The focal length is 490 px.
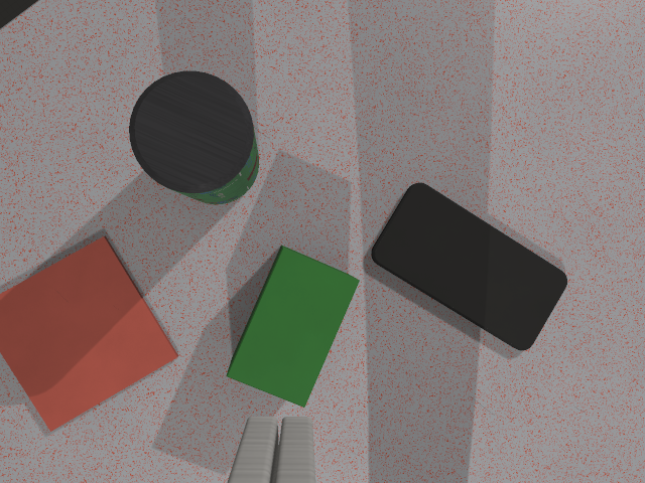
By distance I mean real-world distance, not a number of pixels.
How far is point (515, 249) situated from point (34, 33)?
0.407 m

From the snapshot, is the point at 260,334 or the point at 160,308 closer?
the point at 260,334

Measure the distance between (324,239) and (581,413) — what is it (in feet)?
0.869

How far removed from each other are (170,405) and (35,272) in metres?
0.144

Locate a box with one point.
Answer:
[292,326]

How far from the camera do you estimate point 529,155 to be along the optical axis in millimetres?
409

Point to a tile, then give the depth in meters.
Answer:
[80,333], 0.371 meters

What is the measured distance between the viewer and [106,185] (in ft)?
1.230

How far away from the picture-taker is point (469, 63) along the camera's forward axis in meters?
0.402

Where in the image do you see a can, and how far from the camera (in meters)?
(196,137), 0.262 meters

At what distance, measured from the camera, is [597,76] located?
0.414m

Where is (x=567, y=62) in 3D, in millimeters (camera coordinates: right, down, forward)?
(205, -149, 411)

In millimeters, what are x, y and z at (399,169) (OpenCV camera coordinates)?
(62, -58, 398)

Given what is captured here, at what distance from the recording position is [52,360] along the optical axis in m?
0.369

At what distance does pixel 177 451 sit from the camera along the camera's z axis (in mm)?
385

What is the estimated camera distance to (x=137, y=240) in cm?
37.8

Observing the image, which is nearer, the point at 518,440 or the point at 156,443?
the point at 156,443

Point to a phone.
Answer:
(469, 267)

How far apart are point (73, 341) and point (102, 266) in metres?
0.061

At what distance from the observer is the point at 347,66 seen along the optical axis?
392 mm

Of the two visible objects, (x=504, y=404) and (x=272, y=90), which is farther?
(x=504, y=404)
